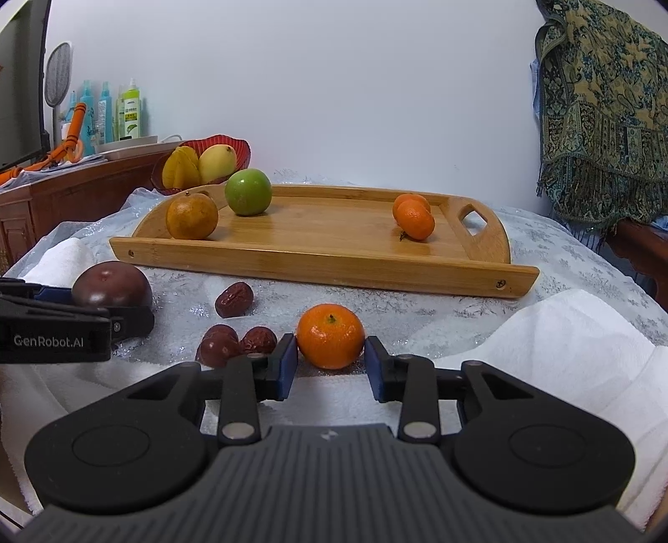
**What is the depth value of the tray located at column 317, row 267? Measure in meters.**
0.23 meters

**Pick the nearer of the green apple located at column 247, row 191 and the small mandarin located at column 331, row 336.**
the small mandarin

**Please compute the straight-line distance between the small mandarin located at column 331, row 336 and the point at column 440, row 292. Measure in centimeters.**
12 centimeters

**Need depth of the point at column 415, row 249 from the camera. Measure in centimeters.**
28 centimeters

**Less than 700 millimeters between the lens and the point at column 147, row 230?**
yep

